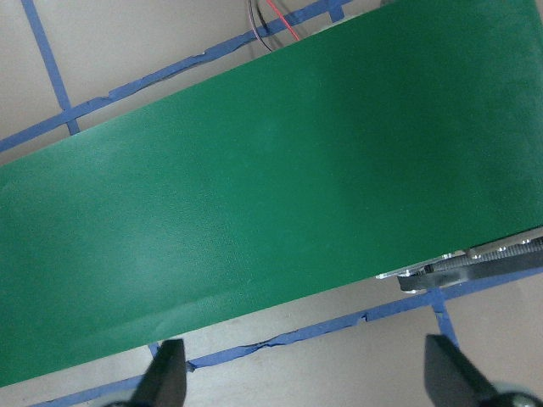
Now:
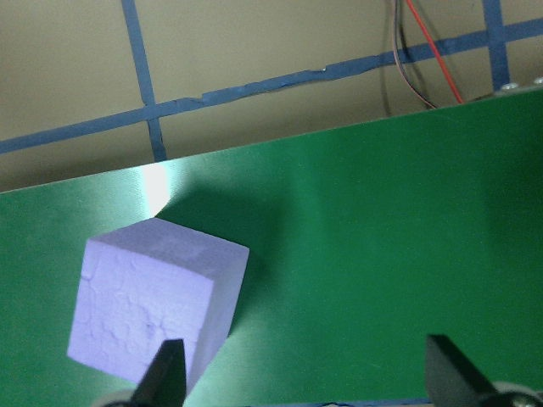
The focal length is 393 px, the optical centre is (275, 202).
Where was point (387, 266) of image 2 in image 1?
[258, 189]
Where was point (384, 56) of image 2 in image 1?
[249, 33]
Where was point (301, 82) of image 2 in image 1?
[187, 67]
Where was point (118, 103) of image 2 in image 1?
[40, 113]
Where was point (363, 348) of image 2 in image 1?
[253, 263]
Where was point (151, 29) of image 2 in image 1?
[59, 46]
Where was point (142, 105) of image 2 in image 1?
[60, 111]
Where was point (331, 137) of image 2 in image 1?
[193, 92]
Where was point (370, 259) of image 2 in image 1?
[244, 185]
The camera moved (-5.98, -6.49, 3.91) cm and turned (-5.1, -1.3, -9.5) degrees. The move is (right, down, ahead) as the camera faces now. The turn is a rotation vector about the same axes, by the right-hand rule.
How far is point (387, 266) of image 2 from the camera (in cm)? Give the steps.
In image 1: (258, 189)
Lens distortion: small
Without the rotation = (258, 189) rotated by (5.1, 1.3, 9.5) degrees = (272, 152)
Disparity in x = 272 - 387 = -115 px
Pixels from centre = 272 - 275 = -3 px
Depth = (focal length · move right - pixels from centre · move ahead) / disparity = (393 · (-5.98) - (-3) · 3.91) / (-115) = (-2350.14 - (-11.73)) / (-115) = -2338.41 / (-115) = 20.3 cm
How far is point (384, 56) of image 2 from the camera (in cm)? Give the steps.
In image 1: (249, 33)
Lens distortion: small
Without the rotation = (249, 33) rotated by (5.1, 1.3, 9.5) degrees = (289, -11)
Disparity in x = 289 - 384 = -95 px
Pixels from centre = 289 - 275 = 14 px
Depth = (focal length · move right - pixels from centre · move ahead) / disparity = (393 · (-5.98) - 14 · 3.91) / (-95) = (-2350.14 - 54.74) / (-95) = -2404.88 / (-95) = 25.3 cm
